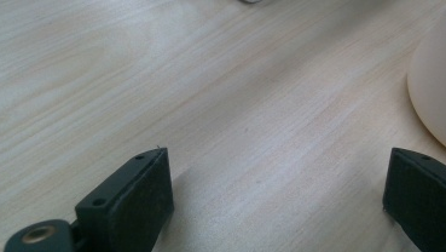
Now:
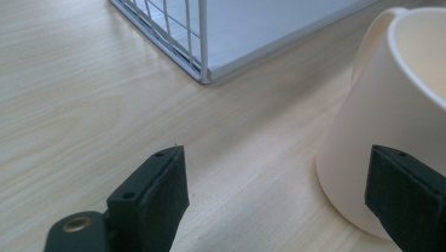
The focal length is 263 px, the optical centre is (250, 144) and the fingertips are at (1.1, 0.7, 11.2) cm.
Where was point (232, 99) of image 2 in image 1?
[286, 18]
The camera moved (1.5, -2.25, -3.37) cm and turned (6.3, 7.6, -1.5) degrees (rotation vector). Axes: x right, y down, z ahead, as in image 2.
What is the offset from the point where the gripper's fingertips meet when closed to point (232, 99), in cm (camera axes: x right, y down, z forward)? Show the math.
In image 1: (286, 18)
Lens distortion: small
Corrected for the turn = (286, 18) rotated by (-6.3, -7.6, 1.5) degrees = (253, 53)
Shift in y = 53 - 99 = -46 px
Pixels from centre = 53 - 144 = -91 px
Depth = (focal length · move down - pixels from centre · move ahead) / shift = (263 · (-2.25) - (-91) · (-3.37)) / (-46) = (-591.75 - 306.67) / (-46) = -898.42 / (-46) = 19.5 cm
Right of the camera = (x - centre x) · depth / focal length = (232 - 250) · 19.5 / 263 = -1.3 cm
Down from the camera = (y - centre y) · depth / focal length = (99 - 144) · 19.5 / 263 = -3.3 cm
Offset = (right, down, depth) - fingertips = (-1.3, -3.3, 19.5) - (1.1, 0.7, 11.2) = (-2.4, -4.0, 8.3) cm
Between the fingers? no
